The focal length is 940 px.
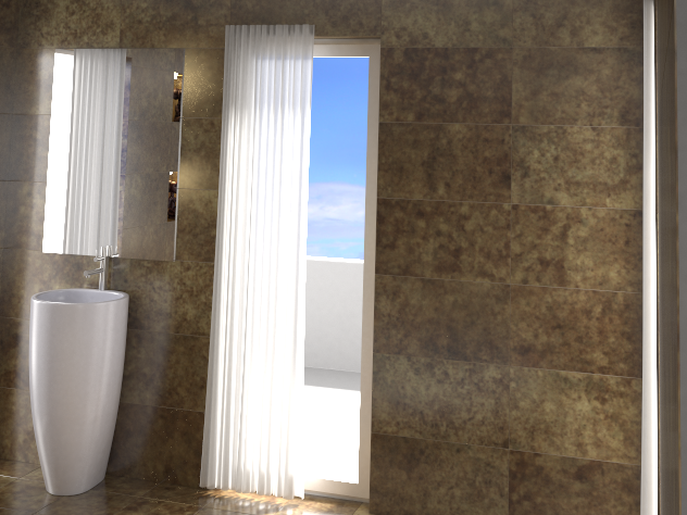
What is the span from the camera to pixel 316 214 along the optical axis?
19.5 m

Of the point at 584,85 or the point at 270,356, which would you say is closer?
the point at 584,85

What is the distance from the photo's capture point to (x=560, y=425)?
4.36 metres

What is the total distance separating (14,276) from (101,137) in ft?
2.91

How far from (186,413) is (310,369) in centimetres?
254

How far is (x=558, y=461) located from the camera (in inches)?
173

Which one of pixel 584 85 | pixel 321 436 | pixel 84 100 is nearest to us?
pixel 584 85

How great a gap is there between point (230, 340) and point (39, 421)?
0.95 metres

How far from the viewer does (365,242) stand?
15.3 feet

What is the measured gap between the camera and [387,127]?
445 cm

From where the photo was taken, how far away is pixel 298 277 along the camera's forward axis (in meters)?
4.63

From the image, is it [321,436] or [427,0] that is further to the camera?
[321,436]

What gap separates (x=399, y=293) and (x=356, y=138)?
15248mm

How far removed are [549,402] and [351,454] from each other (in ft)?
5.03

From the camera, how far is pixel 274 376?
4.73m

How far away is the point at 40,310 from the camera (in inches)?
182

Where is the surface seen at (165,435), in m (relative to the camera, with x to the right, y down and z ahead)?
(-0.87, 0.84, 4.98)

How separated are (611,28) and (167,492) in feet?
9.92

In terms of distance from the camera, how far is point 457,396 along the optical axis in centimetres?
449

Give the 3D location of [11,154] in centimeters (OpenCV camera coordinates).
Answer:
(-179, -55, 512)

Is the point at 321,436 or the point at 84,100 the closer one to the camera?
the point at 84,100

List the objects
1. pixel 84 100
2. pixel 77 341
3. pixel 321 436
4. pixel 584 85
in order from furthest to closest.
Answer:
1. pixel 321 436
2. pixel 84 100
3. pixel 77 341
4. pixel 584 85

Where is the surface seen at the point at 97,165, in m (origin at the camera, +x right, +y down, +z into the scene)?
(-1.29, -0.48, 4.96)
